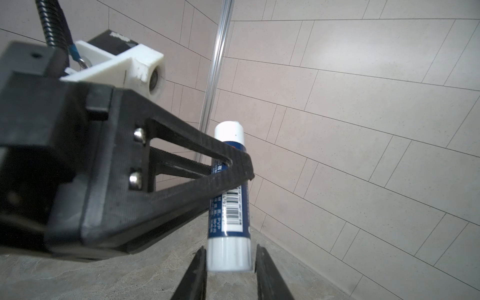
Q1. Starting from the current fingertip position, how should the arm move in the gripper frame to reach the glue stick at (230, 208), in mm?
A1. right: 0 mm / up: 24 mm / forward: 11 mm

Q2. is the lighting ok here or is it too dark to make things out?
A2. It's lit well enough to make things out, though the black gripper parts look quite dark.

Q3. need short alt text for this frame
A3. Black gripper holding a blue and white tube

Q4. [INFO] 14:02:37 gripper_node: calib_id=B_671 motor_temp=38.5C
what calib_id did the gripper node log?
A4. The logged calib_id is B_671.

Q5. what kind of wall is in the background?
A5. pale wall with rectangular panels or tiles

